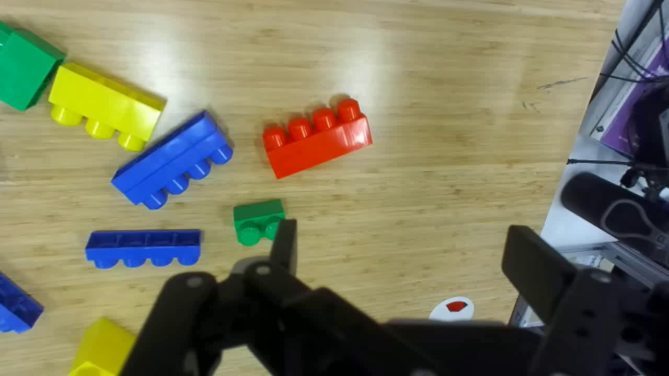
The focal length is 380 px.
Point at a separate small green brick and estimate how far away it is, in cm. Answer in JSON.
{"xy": [257, 212], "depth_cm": 47.9}
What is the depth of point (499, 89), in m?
0.534
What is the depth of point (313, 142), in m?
0.462
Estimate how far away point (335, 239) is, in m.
0.577
